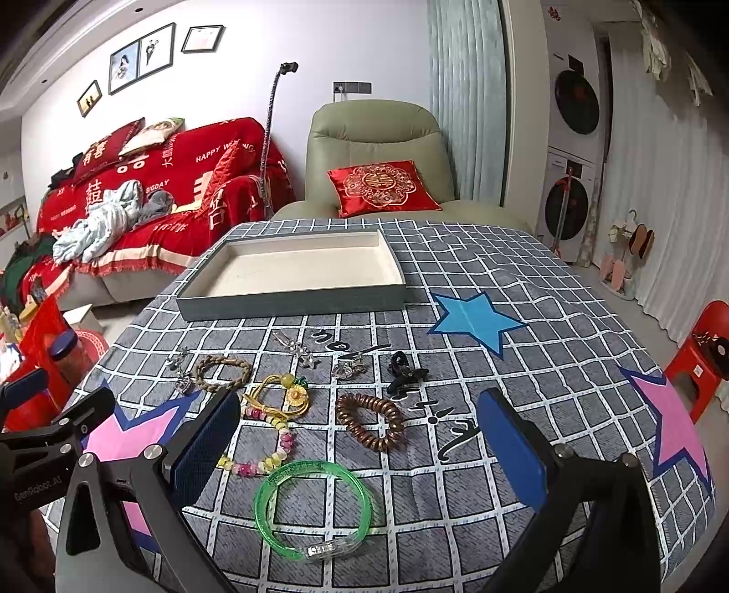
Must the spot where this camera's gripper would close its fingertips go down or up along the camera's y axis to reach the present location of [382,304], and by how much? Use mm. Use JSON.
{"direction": "up", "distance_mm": 45}

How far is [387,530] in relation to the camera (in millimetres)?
136

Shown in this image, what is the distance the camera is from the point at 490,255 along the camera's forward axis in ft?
1.604

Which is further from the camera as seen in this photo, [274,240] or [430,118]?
[430,118]

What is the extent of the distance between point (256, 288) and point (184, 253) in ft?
3.021

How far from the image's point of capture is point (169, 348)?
0.284 m

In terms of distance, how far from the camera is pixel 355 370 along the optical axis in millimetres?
257

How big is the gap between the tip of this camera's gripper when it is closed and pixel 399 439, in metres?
0.084

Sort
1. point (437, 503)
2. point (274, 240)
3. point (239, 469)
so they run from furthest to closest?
point (274, 240) → point (239, 469) → point (437, 503)

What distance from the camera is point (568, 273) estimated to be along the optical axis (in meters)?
0.431

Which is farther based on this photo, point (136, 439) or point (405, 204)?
point (405, 204)

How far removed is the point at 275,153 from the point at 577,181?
2.078 m

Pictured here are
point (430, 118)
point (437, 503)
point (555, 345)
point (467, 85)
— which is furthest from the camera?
point (430, 118)

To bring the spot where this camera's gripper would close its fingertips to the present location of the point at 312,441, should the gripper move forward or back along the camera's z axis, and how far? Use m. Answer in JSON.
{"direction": "forward", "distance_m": 0.067}

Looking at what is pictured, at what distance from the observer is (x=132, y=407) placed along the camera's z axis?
206 mm

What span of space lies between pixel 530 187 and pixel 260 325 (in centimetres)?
150.4

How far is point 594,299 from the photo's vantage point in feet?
1.160

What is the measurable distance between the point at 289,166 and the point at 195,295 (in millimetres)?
1642

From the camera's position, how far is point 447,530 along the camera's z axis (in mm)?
131

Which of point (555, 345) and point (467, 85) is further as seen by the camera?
point (467, 85)

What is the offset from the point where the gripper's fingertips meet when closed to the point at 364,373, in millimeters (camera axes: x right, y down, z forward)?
(6, 21, 128)

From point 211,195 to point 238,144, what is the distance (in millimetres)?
268

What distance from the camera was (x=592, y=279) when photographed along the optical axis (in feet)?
5.405

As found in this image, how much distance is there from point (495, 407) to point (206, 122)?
2.214 m

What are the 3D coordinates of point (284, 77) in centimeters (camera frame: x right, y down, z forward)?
(-49.2, -158.9, 136.4)

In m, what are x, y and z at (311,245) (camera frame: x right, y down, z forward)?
(-0.082, -0.120, 0.495)

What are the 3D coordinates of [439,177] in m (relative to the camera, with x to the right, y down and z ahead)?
(0.444, -0.719, 1.335)
